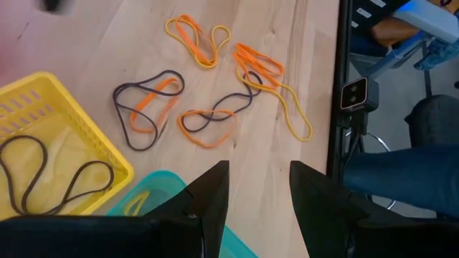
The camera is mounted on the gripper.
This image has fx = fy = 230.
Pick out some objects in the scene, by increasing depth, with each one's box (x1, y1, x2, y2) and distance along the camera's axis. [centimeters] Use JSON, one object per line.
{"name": "yellow plastic basket", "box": [0, 72, 133, 215], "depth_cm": 18.9}
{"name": "orange rubber band", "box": [130, 78, 179, 133], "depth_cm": 27.8}
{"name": "black rubber band", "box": [181, 71, 262, 133], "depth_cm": 31.6}
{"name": "orange rubber band", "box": [233, 43, 284, 90], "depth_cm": 32.9}
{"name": "small black camera", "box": [340, 77, 379, 113], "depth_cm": 32.9}

